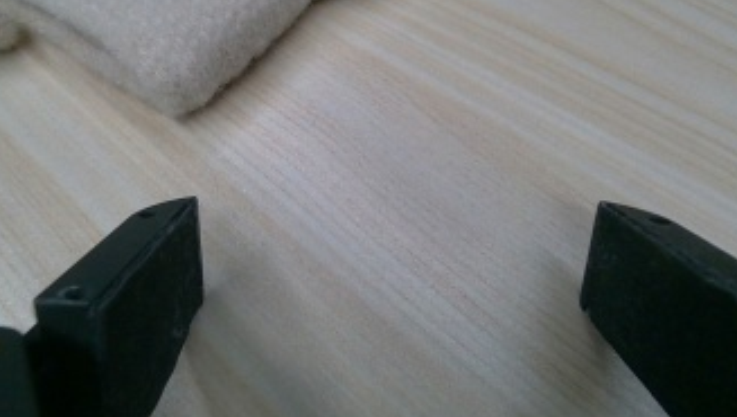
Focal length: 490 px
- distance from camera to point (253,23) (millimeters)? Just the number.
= 128
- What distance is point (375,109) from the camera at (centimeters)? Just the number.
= 13
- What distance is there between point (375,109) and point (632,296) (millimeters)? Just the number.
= 74
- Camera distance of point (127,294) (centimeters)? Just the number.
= 6
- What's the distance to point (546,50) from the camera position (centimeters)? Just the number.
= 14
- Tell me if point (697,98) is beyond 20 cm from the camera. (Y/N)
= N
